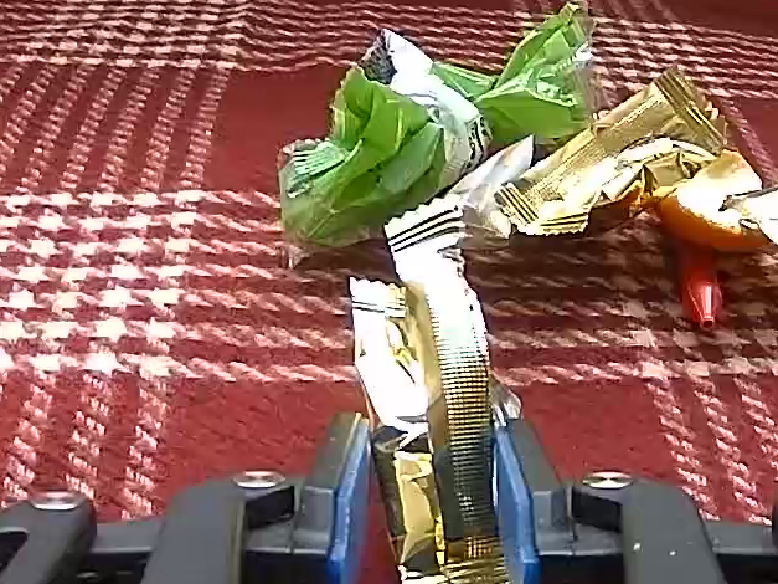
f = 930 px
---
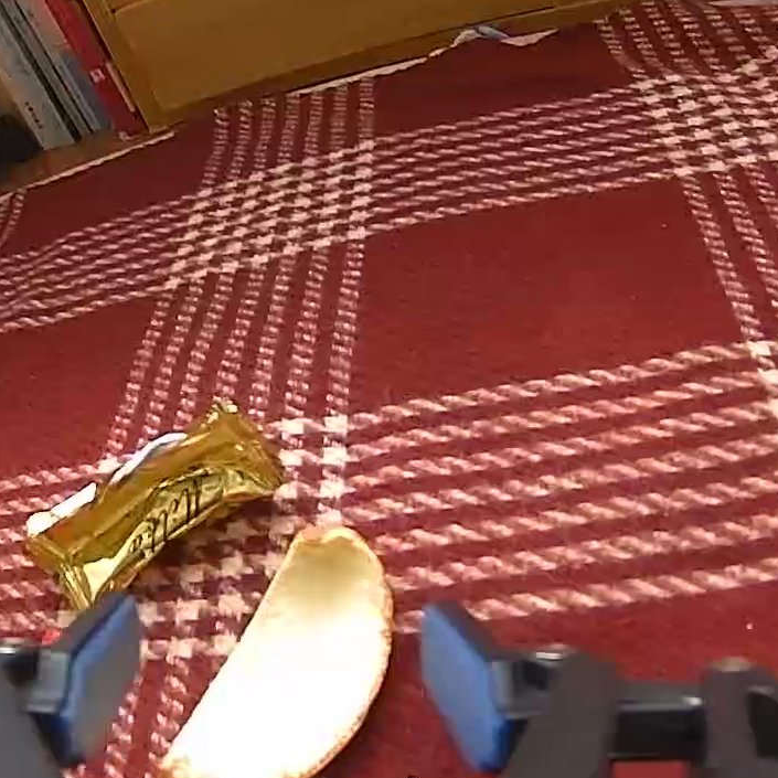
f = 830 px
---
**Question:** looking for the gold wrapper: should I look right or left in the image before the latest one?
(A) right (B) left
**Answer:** A

